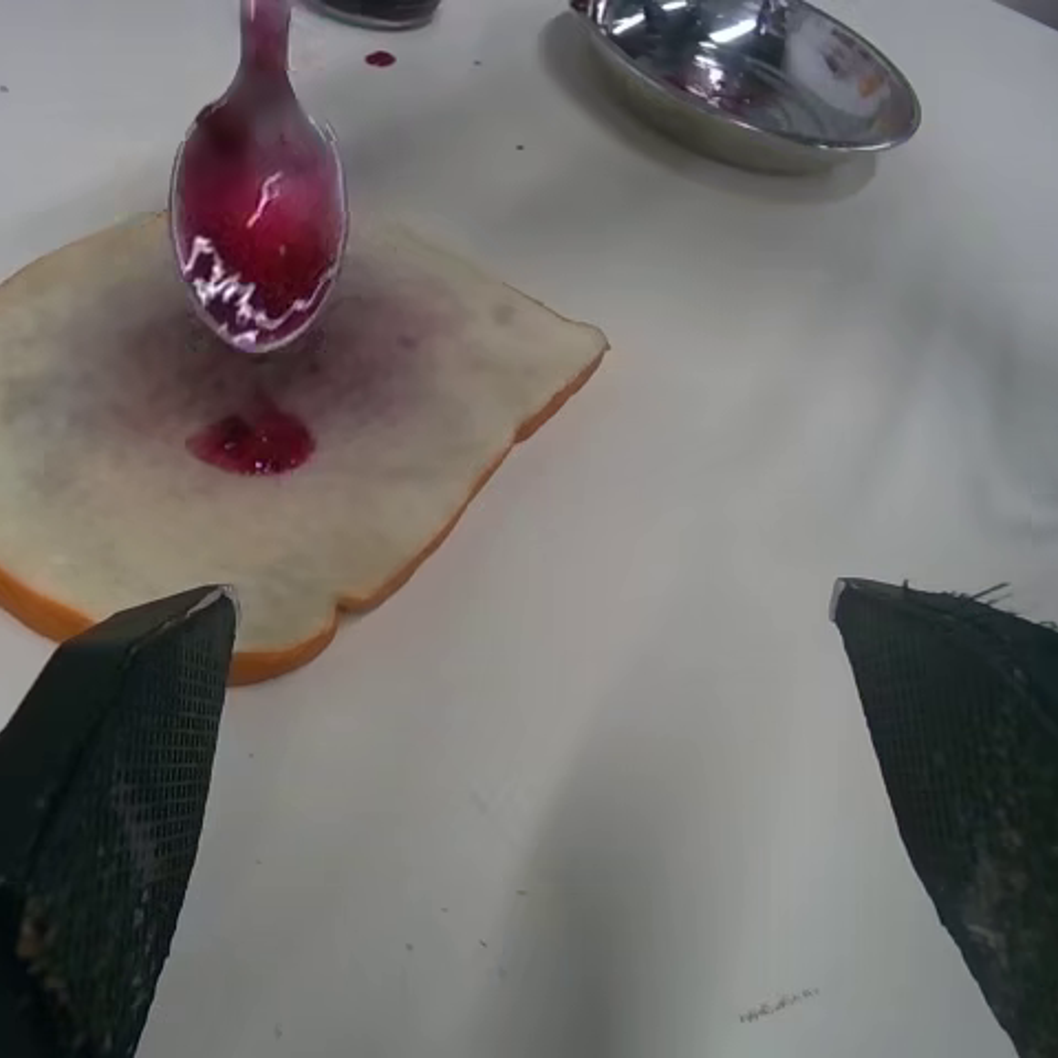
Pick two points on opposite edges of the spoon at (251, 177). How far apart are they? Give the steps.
Physical size ~ 2.7 cm
Endpoints: (173, 177), (342, 177)
Size in pixels = 342 - 173 = 169 px
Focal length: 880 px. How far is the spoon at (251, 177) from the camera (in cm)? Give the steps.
Distance from the camera = focal length * physical size / size in pixels = 880 * 2.7 / 169 = 14.1 cm
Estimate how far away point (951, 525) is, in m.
0.222
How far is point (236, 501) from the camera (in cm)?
16.0
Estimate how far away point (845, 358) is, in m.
0.255
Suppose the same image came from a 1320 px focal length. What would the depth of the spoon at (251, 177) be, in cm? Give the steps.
Distance from the camera = focal length * physical size / size in pixels = 1320 * 2.7 / 169 = 21.1 cm
